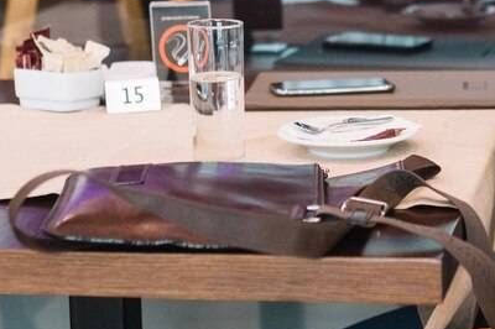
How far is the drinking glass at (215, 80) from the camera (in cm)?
271.0
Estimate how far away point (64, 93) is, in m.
2.96
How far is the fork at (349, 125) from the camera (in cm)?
279.7
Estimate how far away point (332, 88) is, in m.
3.03
